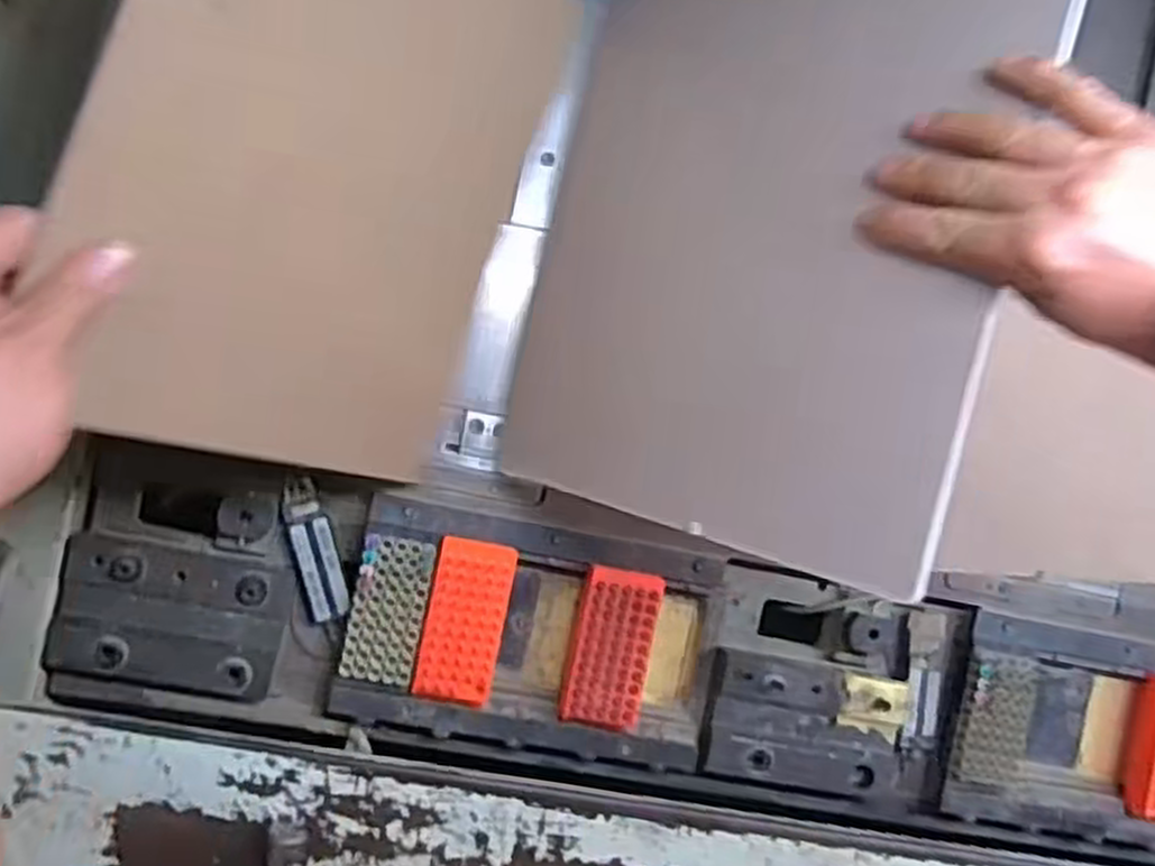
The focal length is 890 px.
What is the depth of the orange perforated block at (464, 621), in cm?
63.0
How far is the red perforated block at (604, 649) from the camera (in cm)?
64.7
